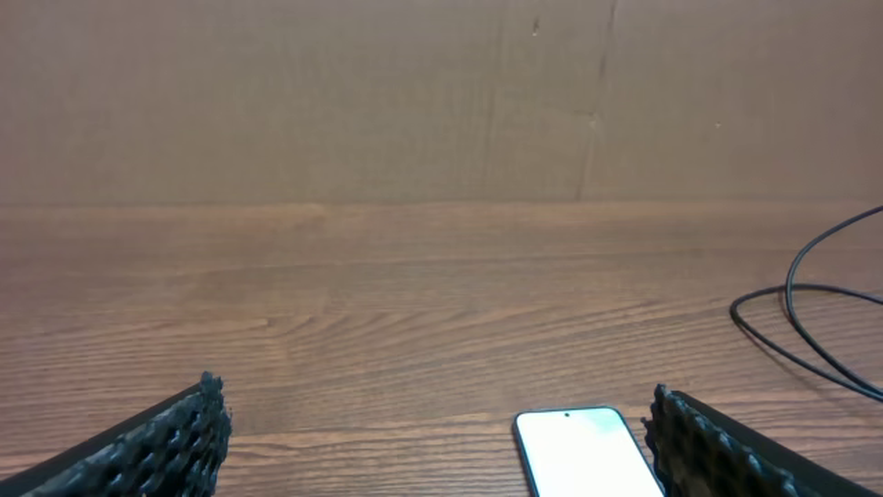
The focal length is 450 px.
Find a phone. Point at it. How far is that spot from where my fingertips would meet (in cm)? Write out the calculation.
Where the fingertips would meet: pixel (438, 408), depth ≈ 9.5 cm
Phone: pixel (584, 461), depth ≈ 27.1 cm
Forward = object depth − fingertip depth = 27.1 − 9.5 = 17.6 cm
Right of the fingertips ≈ 8.7 cm
Down from the fingertips ≈ 9.5 cm
Straight-line distance = √(forward² + right² + down²) = √(17.6² + 8.7² + 9.5²) = 21.8 cm
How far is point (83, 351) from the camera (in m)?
0.340
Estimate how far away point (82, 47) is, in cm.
48.8
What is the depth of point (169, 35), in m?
0.495
